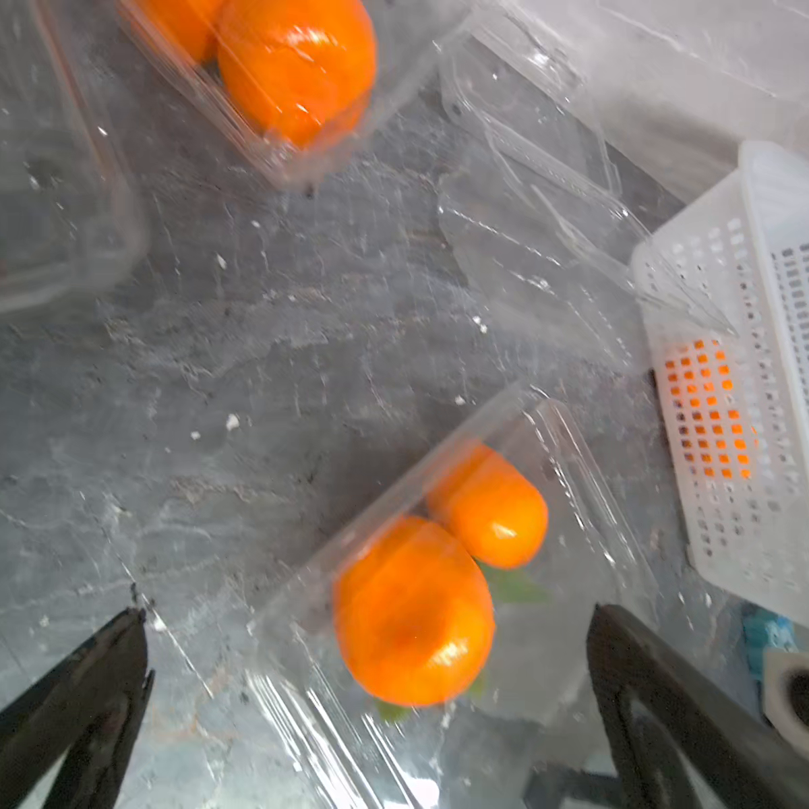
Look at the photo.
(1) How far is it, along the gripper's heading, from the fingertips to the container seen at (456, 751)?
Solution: 68 mm
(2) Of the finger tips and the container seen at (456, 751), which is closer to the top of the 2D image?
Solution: the finger tips
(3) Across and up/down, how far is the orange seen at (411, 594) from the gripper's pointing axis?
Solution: right 15 mm; down 55 mm
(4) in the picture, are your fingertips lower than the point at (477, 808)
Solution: no
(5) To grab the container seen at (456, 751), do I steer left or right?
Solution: right
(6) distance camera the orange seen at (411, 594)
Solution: 172 mm
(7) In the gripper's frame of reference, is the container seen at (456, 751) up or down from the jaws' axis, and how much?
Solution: down 178 mm
